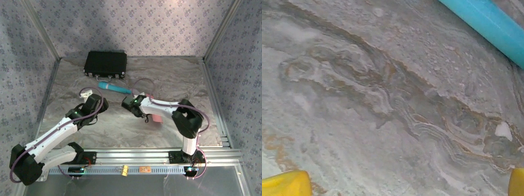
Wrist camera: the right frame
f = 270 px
Move the jaws to point at the teal cylinder @ 469,7: how far each way? Reply in plain English. 2.4 in right and 1.1 in up to line up with the teal cylinder @ 469,7.
Given the gripper's current pointing direction, how far ahead of the fingertips is the teal cylinder @ 469,7? Tell me briefly. Roughly 8.2 in ahead of the tips.
